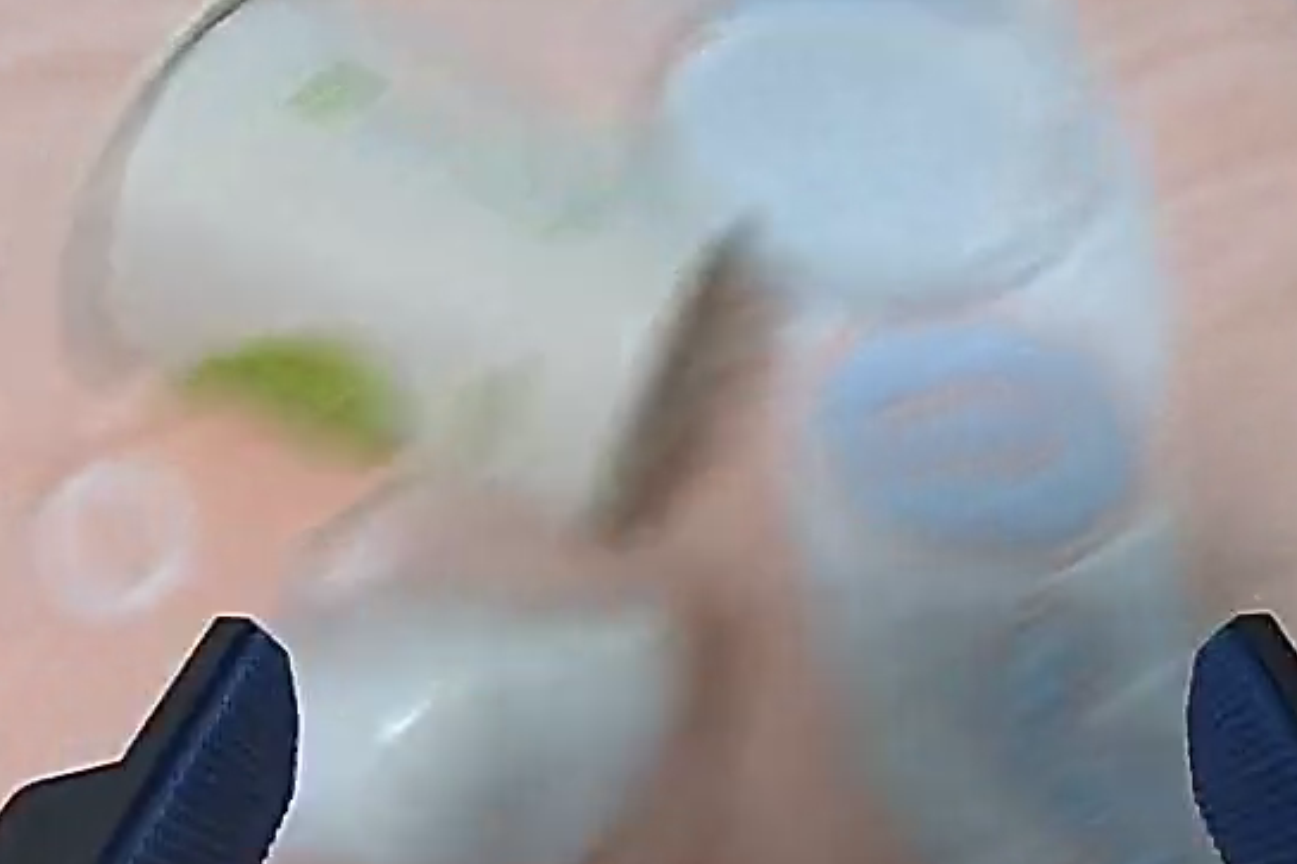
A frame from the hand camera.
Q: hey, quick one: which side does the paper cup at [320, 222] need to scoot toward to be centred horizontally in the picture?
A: Right.
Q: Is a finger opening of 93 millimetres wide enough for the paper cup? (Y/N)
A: Y.
